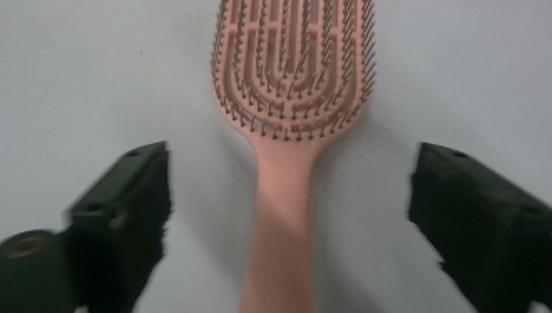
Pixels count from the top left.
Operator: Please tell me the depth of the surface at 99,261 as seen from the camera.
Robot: 2.6 inches.
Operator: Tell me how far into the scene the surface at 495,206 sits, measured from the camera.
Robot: 2.8 inches.
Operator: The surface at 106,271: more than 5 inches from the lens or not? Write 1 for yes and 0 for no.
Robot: 0
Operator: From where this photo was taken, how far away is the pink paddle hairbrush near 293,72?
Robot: 6.3 inches.
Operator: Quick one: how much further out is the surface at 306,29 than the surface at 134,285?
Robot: 3.7 inches.
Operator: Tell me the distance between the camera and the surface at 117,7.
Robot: 7.1 inches.
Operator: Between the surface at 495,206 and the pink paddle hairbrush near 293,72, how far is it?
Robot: 4.2 inches.
